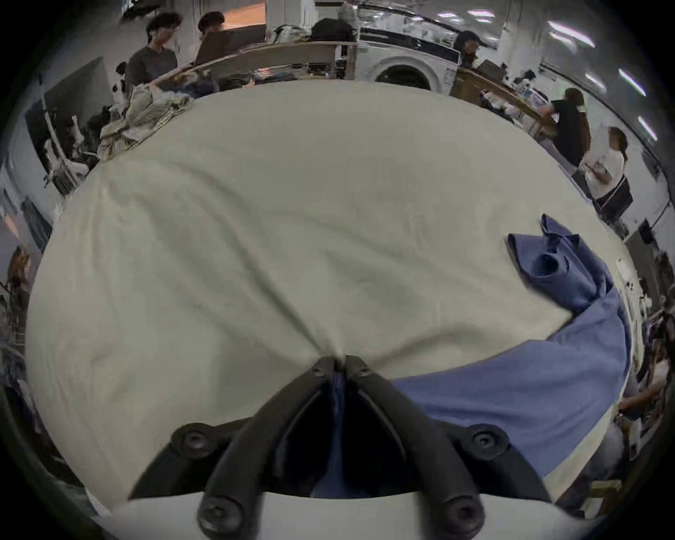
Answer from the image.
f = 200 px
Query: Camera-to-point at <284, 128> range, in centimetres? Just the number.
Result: 22.0
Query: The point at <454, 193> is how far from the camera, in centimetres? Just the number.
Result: 17.3
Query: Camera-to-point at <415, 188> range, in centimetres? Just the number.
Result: 17.0
